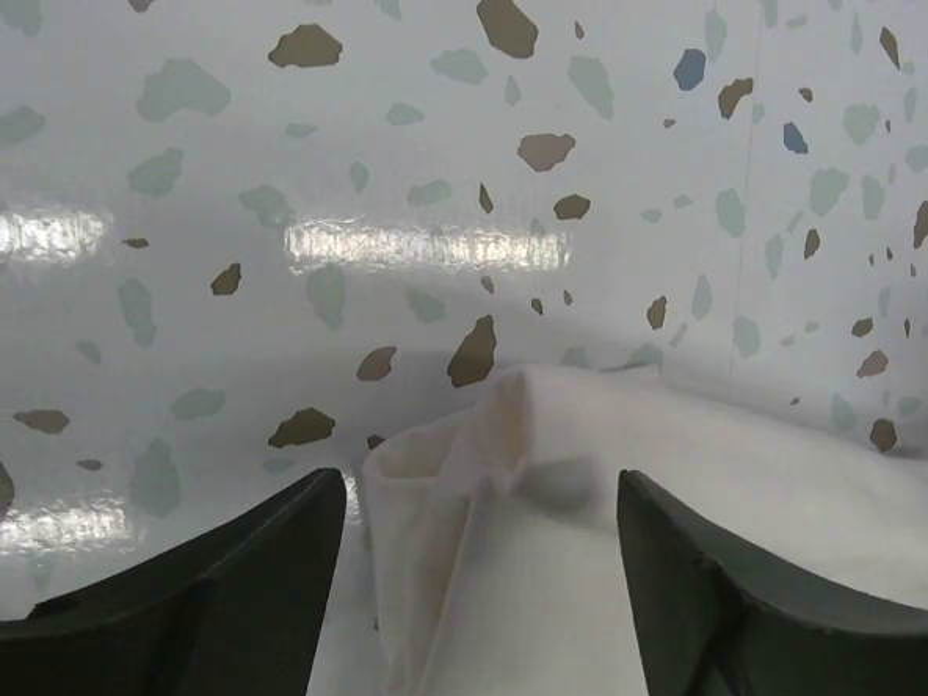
fingertips → the cloth seen at (x=507, y=627) (millimeters) ... 46
